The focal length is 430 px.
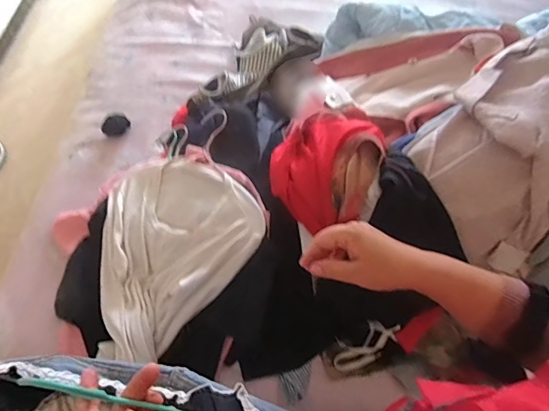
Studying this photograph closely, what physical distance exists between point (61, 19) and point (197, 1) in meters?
0.859

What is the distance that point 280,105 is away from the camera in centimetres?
105.8

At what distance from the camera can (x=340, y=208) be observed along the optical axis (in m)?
0.778

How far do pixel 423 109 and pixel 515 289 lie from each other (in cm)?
53.3

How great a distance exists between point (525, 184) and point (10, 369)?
31.91 inches

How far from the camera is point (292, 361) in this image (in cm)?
91.1

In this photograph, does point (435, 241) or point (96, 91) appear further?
point (96, 91)

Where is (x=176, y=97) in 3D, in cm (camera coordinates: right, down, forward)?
(-27.7, -30.6, 118.1)

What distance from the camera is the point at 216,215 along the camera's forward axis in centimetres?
85.6

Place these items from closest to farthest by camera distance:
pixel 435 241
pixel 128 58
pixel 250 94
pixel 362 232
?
pixel 362 232
pixel 435 241
pixel 250 94
pixel 128 58

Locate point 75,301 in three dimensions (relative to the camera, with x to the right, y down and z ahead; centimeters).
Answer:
(-42.6, 20.4, 90.2)

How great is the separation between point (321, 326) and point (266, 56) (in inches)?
29.32

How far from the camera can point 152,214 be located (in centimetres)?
92.1

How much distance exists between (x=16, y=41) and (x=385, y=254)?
203.0 centimetres

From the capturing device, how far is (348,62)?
1108 mm

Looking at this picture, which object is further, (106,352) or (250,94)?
(250,94)

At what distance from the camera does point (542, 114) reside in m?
0.733

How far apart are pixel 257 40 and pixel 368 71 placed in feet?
1.089

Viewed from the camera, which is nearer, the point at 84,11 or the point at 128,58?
the point at 128,58

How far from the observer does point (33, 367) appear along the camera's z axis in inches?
17.67

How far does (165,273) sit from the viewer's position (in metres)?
0.871

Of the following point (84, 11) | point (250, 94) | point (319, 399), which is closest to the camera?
point (319, 399)

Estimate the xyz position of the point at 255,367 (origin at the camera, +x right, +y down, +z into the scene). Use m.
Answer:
(-0.041, 0.339, 0.901)
